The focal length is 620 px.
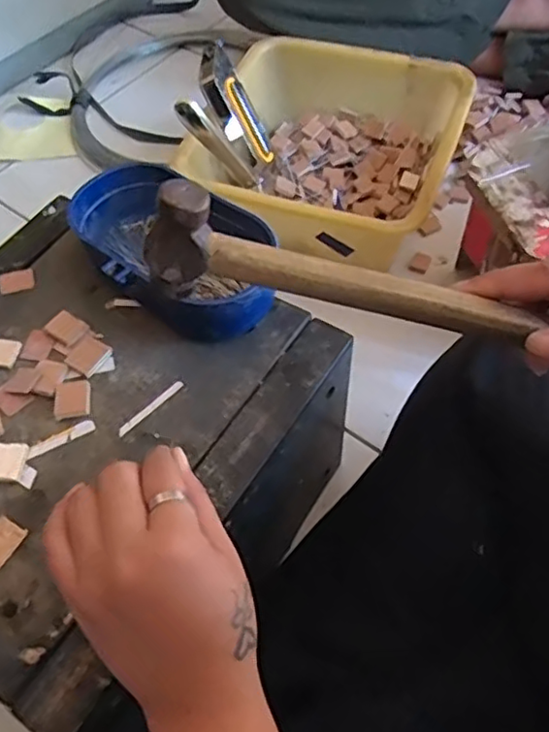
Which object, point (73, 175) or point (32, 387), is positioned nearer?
point (32, 387)

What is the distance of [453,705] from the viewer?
39.1 centimetres

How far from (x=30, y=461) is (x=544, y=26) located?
819 millimetres

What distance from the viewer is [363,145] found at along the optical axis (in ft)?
2.444

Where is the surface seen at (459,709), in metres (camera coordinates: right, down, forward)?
(0.117, 0.217, 0.389)

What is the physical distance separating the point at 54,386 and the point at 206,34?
0.757 m

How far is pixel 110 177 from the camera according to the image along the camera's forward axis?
0.443m

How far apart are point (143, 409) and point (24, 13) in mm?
777

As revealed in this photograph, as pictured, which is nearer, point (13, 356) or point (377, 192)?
point (13, 356)

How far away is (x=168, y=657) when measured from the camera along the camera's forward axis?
0.839ft

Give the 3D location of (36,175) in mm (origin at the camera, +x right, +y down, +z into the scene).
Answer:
(-320, -257, 832)

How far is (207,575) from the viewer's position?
0.261m

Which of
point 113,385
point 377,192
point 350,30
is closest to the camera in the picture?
point 113,385

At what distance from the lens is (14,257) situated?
469 millimetres

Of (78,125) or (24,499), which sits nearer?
(24,499)

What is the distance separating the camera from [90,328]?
0.420 m

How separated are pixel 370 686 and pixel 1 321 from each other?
0.349 meters

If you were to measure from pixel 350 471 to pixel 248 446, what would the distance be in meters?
0.229

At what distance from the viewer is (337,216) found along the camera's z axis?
0.584 m

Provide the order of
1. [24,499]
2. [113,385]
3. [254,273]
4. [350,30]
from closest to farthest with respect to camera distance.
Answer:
[254,273] < [24,499] < [113,385] < [350,30]

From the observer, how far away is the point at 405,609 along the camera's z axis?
0.415 m

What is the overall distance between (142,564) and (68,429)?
0.155 meters

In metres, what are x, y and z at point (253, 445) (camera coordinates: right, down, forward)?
(-0.012, 0.047, 0.367)
